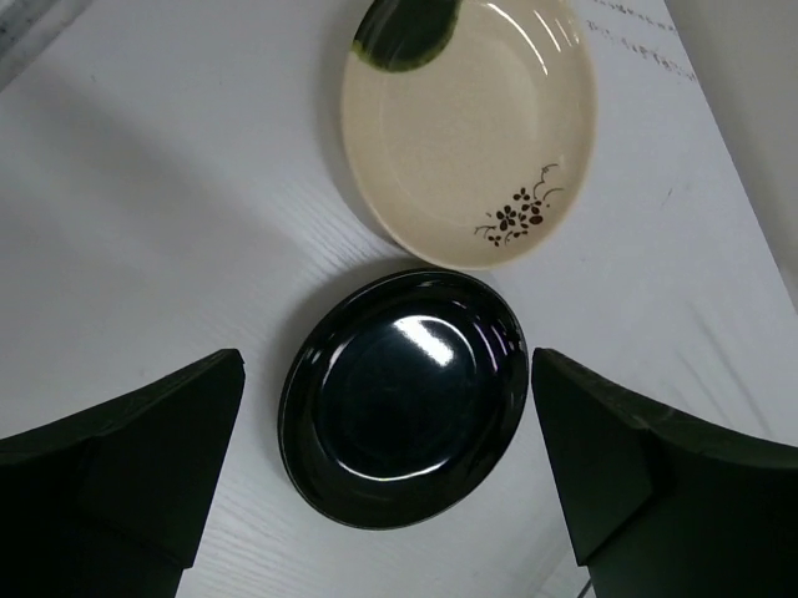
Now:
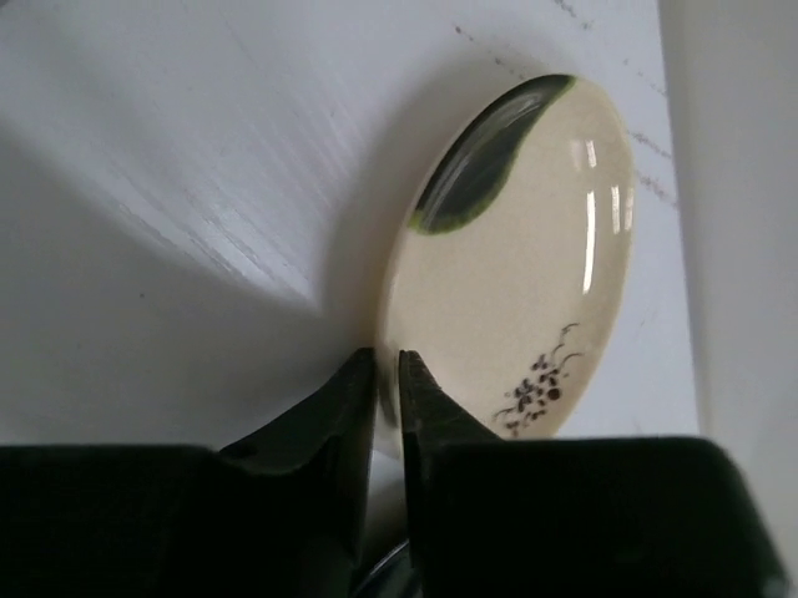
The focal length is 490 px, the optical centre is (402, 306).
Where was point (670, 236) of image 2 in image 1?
[692, 107]
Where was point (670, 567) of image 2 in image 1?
on the gripper
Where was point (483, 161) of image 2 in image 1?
[438, 18]
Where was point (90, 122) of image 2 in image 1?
out of view
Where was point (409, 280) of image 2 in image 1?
[388, 98]
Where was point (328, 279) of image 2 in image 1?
[330, 90]
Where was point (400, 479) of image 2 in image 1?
on the gripper
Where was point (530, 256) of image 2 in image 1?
[499, 96]
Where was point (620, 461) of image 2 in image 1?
on the gripper
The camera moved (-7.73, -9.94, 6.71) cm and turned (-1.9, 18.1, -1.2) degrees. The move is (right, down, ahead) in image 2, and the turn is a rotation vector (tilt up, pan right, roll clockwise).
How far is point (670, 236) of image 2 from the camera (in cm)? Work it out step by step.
Same point in image 1: (692, 107)
Lens distortion: small
Without the rotation = (692, 107) rotated by (1.9, -18.1, 1.2) degrees = (517, 117)
Parallax in x = 517 - 670 = -153 px
Pixels from centre = 517 - 402 = 115 px
Depth = (focal length · move right - pixels from centre · move ahead) / parallax = (490 · (-7.73) - 115 · 6.71) / (-153) = (-3787.7 - 771.65) / (-153) = -4559.35 / (-153) = 29.8 cm
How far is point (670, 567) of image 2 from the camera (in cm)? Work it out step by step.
Same point in image 1: it moves with the camera, so can't triangulate
Estimated depth ≈ 2.9 cm
